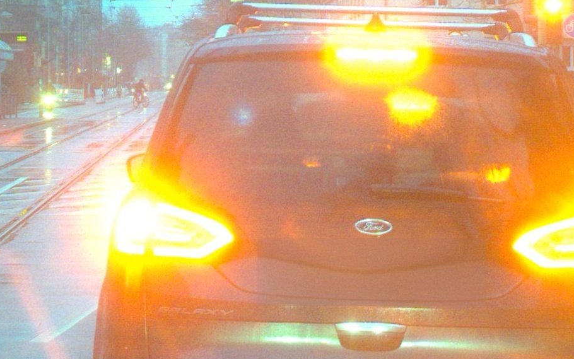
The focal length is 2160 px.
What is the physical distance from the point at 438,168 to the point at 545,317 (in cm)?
57

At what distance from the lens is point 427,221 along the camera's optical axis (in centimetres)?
671

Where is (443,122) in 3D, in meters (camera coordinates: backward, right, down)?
(-6.71, 0.49, -0.17)

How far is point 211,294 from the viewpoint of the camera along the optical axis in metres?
6.78

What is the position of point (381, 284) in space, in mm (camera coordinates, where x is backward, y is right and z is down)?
(-6661, 292, 323)

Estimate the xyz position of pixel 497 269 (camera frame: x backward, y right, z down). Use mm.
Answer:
(-6727, 655, 277)

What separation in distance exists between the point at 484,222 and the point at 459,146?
0.87 feet

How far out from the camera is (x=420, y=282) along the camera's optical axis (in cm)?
669

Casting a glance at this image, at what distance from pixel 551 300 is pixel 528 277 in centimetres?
14

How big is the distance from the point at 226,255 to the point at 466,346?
0.79 metres

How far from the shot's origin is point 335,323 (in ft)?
22.0

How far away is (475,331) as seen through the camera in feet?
21.9

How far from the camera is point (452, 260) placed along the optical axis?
21.9ft

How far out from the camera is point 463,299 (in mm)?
6649

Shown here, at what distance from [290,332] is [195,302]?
1.13 ft

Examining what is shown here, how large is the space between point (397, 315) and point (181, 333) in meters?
0.67

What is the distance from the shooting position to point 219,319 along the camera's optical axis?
670cm

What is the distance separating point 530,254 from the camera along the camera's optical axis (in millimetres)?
6697
